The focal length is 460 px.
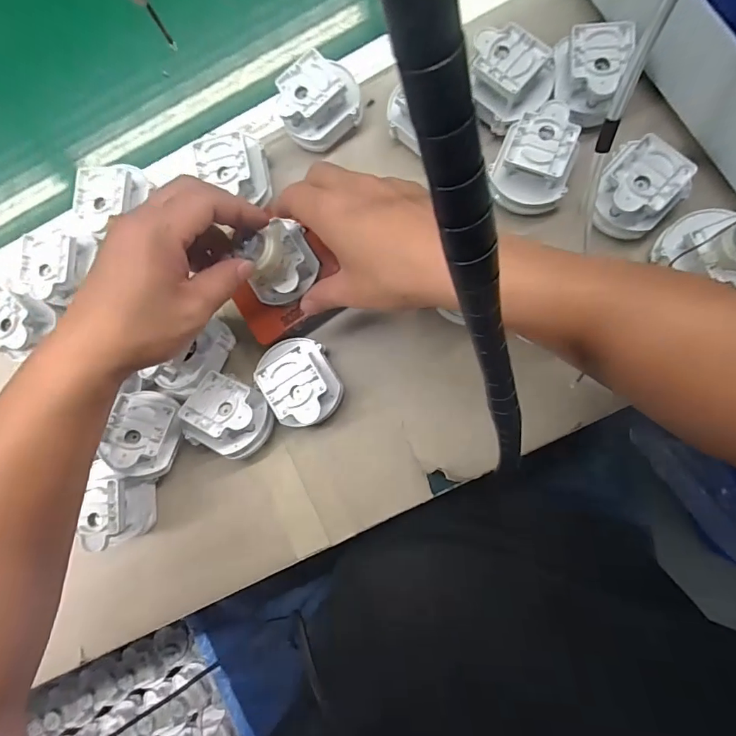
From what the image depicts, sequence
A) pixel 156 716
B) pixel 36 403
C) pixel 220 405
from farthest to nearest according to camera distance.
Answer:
pixel 156 716
pixel 220 405
pixel 36 403

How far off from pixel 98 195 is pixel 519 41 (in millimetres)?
359

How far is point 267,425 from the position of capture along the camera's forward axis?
371mm

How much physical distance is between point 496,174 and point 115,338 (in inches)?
11.72

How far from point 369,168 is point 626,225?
213mm

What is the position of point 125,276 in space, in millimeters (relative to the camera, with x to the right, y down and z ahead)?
(-129, -49, 243)

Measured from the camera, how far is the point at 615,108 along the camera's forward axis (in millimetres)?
257

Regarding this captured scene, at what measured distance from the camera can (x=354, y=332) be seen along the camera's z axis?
1.300 ft

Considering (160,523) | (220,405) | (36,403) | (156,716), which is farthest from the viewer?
(156,716)

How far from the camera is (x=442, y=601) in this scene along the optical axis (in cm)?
31.1

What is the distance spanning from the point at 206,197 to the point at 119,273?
0.224 ft

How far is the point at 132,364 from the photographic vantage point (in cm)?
25.9

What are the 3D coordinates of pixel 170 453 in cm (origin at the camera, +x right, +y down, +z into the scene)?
(-16.2, 7.1, 37.7)

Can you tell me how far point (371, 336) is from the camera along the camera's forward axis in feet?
1.290

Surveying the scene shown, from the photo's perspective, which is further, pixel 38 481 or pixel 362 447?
pixel 362 447

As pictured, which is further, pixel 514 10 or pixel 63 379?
pixel 514 10

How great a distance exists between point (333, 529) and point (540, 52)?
1.337 feet

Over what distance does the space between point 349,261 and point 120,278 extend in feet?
0.414

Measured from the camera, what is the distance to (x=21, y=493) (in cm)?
23.9

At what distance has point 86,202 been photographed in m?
0.384

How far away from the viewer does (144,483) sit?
38.1cm

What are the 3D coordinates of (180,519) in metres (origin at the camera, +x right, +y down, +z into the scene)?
(-0.160, 0.129, 0.390)

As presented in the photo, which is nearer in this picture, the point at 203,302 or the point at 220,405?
the point at 203,302
